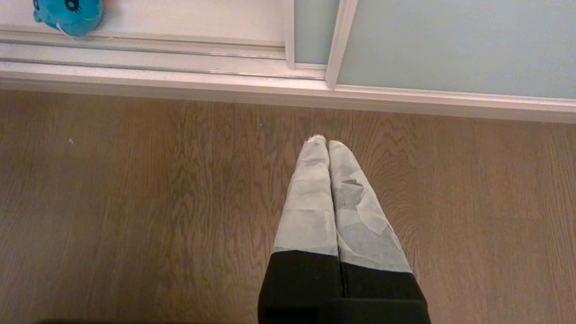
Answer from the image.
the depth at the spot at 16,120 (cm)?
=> Depth: 69.1 cm.
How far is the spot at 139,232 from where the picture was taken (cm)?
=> Somewhere near 64.4 cm.
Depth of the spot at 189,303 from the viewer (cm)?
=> I'd estimate 61.5 cm.
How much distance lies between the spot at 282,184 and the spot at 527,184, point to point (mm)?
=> Somewhere around 559 mm.
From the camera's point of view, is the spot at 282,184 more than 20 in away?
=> yep
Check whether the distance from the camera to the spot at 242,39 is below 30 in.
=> yep
